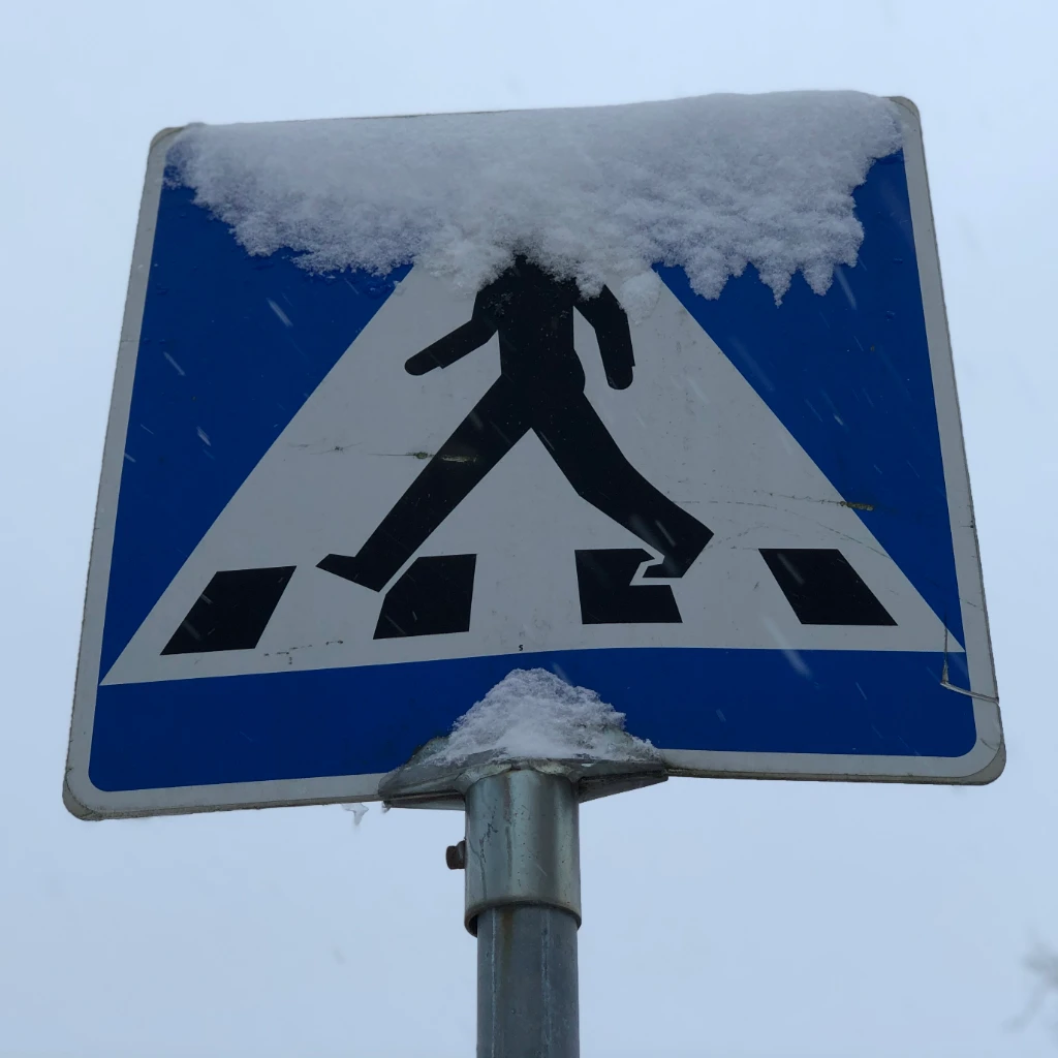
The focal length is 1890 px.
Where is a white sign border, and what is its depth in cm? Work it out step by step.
Location: (678, 764)
Edge pixels: (88, 605), (976, 555)
Apparent size = √((976 − 88)² + (605 − 555)²) = 889 px
Physical size ≈ 64.0 cm
Distance = focal length × physical size / apparent size = 1890 × 64.0 / 889 = 136.1 cm
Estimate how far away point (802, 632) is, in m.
1.35
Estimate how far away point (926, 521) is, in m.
1.40
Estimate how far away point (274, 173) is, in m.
1.64
